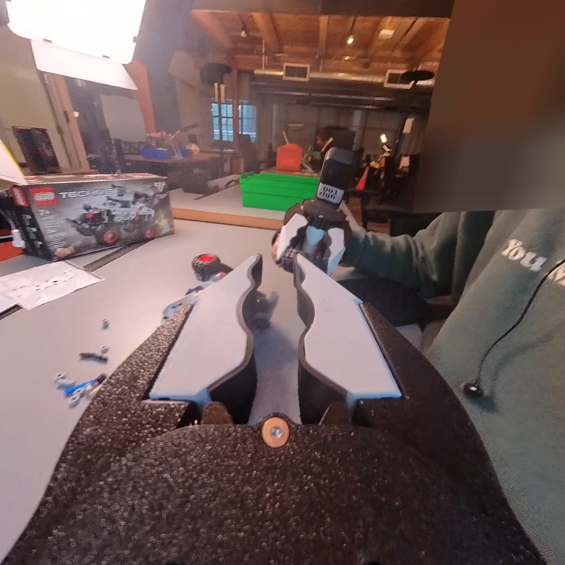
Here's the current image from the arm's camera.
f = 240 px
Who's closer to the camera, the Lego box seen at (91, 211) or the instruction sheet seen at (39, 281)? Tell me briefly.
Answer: the instruction sheet
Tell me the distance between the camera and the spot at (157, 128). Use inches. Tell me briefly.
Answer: That's 104.7 inches.
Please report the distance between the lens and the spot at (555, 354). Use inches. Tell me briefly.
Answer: About 7.5 inches from the camera.
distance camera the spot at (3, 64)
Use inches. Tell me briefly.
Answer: It's roughly 114.2 inches from the lens.
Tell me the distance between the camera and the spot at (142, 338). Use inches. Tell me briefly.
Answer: It's roughly 12.0 inches from the lens.
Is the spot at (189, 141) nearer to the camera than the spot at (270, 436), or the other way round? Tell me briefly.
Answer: The spot at (270, 436) is closer to the camera.
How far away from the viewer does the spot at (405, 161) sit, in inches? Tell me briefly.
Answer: Its depth is about 179.4 inches.
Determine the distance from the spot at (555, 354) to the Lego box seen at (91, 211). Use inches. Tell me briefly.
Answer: Roughly 27.6 inches.
